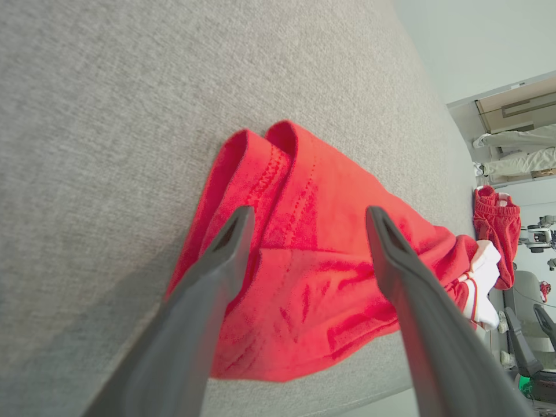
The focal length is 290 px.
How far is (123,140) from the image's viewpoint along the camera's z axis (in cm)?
9.8

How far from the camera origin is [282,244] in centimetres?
12.3

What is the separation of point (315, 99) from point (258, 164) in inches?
3.07

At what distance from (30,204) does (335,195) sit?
0.380ft

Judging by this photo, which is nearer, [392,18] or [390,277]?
[390,277]

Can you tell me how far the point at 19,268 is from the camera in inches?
3.27

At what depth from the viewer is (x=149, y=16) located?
0.337 feet

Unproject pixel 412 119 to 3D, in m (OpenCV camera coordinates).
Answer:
(0.137, -0.092, 0.275)

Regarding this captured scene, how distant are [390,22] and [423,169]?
0.521ft

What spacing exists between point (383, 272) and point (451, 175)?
361 mm

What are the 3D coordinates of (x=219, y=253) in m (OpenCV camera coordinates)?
(-0.017, 0.013, 0.082)

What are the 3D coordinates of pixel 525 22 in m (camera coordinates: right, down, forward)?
(0.549, -0.416, 0.548)

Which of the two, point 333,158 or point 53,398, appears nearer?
point 53,398

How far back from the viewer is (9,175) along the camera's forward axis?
3.13 inches

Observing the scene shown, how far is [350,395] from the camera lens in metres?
0.23

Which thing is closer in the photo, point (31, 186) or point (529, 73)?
point (31, 186)

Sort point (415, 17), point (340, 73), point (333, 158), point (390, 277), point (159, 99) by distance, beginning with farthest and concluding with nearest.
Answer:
point (415, 17), point (340, 73), point (333, 158), point (159, 99), point (390, 277)

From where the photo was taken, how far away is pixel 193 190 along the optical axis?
0.375ft

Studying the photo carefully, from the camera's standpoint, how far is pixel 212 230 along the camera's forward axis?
11.0 centimetres

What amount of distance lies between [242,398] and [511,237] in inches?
20.19

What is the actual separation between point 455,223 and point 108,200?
0.39m

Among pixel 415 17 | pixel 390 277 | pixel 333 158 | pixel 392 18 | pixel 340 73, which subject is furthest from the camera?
pixel 415 17

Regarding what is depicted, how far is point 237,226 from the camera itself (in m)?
0.09
